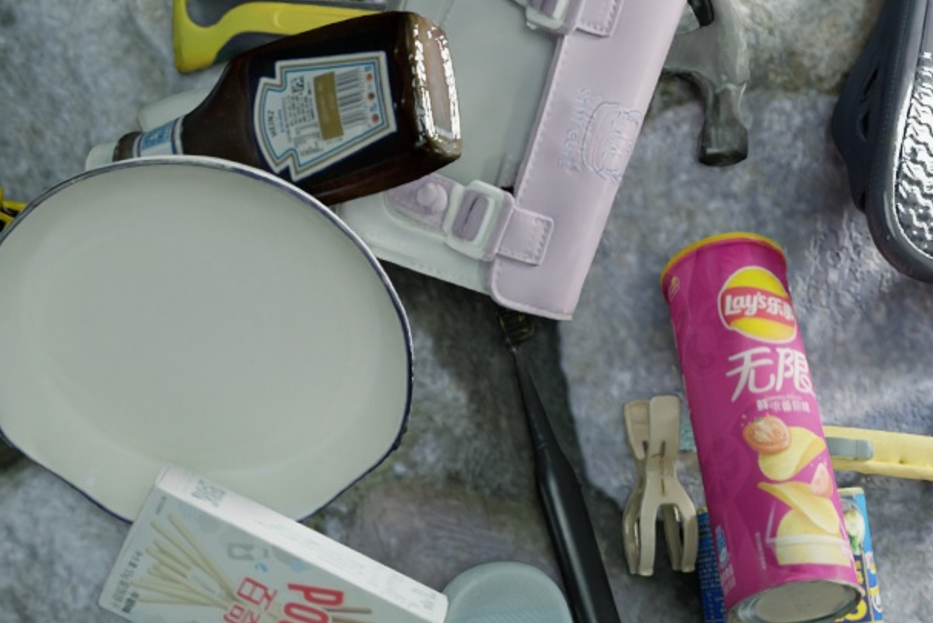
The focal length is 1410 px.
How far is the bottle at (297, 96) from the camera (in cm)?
68.2
